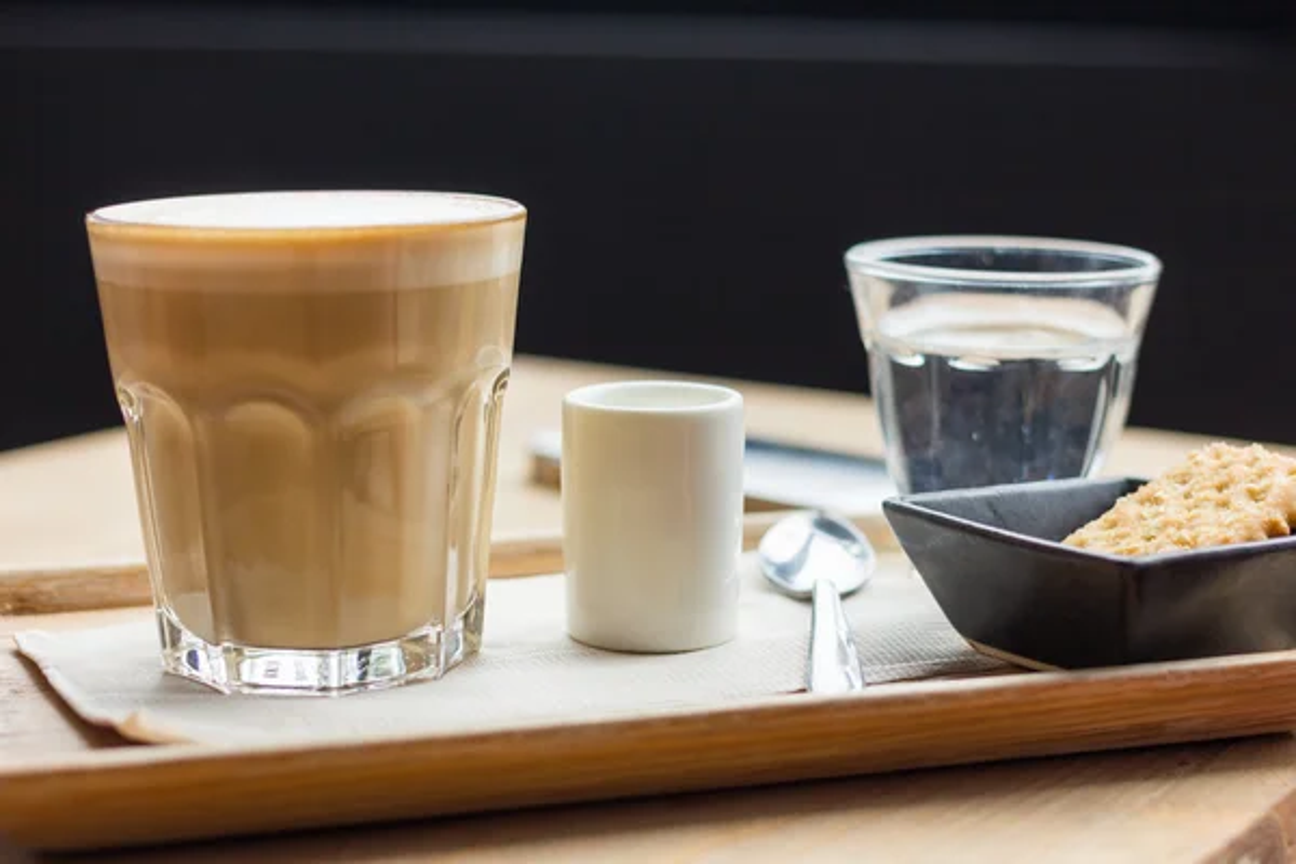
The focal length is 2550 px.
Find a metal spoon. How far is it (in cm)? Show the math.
Position in the image: (826, 582)
Edge pixels: (806, 513), (841, 692)
Size in the image = √((841 − 806)² + (692 − 513)²) = 182 px
Physical size ≈ 3.9 cm
Distance from the camera = focal length × physical size ÷ size in the image = 2550 × 3.9 ÷ 182 = 54.6 cm
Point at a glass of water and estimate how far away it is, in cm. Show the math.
Position in the image: (999, 353)
Edge pixels: (871, 370), (1141, 335)
Size in the image = √((1141 − 871)² + (370 − 335)²) = 272 px
Physical size ≈ 6.4 cm
Distance from the camera = focal length × physical size ÷ size in the image = 2550 × 6.4 ÷ 272 = 60.0 cm
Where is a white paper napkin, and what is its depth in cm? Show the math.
Position in the image: (508, 668)
Edge pixels: (68, 703), (983, 659)
Size in the image = √((983 − 68)² + (703 − 659)²) = 916 px
Physical size ≈ 17.2 cm
Distance from the camera = focal length × physical size ÷ size in the image = 2550 × 17.2 ÷ 916 = 47.9 cm
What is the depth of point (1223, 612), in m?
0.462
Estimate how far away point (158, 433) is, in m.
0.477
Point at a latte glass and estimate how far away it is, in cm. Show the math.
Position in the image: (314, 426)
Edge pixels: (305, 193), (322, 690)
Size in the image = √((322 − 305)² + (690 − 193)²) = 497 px
Physical size ≈ 9.2 cm
Distance from the camera = focal length × physical size ÷ size in the image = 2550 × 9.2 ÷ 497 = 47.2 cm
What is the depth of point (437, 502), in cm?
48.5
